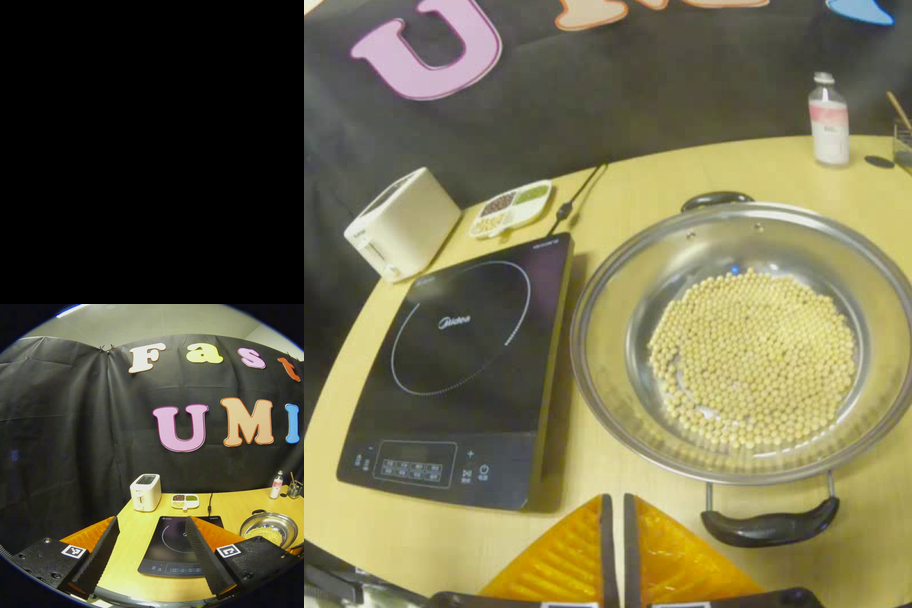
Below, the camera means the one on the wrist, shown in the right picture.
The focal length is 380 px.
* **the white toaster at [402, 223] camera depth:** 22.2 inches
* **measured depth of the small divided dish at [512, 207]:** 25.6 inches
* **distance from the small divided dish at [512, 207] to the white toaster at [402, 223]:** 8.1 inches
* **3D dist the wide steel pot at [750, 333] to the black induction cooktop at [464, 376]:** 10.4 inches
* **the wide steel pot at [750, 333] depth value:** 12.0 inches
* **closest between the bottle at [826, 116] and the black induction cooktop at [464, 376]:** The black induction cooktop
